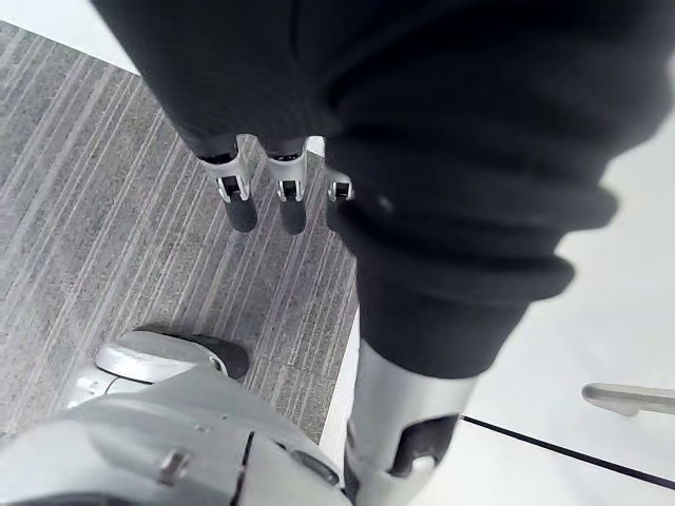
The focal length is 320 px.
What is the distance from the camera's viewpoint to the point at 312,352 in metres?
0.582

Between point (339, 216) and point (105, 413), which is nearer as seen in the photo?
point (339, 216)

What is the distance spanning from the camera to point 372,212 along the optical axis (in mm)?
67

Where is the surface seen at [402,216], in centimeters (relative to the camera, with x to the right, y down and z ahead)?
(1.1, -0.9, 6.3)

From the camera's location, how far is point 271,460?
11.5 cm

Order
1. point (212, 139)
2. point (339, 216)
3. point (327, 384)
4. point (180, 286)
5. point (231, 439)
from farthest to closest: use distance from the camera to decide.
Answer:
1. point (327, 384)
2. point (180, 286)
3. point (231, 439)
4. point (212, 139)
5. point (339, 216)

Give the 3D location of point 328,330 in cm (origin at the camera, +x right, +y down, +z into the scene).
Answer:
(-3.3, 12.9, 59.6)

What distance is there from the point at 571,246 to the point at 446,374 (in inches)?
6.96

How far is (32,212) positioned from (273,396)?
48.7 centimetres

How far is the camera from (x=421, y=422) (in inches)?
3.04

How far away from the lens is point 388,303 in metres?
0.067

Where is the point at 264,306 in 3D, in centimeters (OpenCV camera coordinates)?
(-14.7, 8.0, 57.2)

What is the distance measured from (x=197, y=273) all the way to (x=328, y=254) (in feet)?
0.770

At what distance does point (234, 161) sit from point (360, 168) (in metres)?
0.089

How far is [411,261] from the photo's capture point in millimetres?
63

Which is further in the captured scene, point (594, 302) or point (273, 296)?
point (273, 296)

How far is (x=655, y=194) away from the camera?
175mm

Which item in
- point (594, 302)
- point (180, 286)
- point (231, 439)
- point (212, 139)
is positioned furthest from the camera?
point (180, 286)

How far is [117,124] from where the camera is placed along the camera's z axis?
0.556 m

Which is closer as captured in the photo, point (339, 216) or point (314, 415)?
point (339, 216)

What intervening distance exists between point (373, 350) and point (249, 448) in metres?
0.080

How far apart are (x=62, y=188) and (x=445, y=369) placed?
2.210 feet

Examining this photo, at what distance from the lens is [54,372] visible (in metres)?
0.478
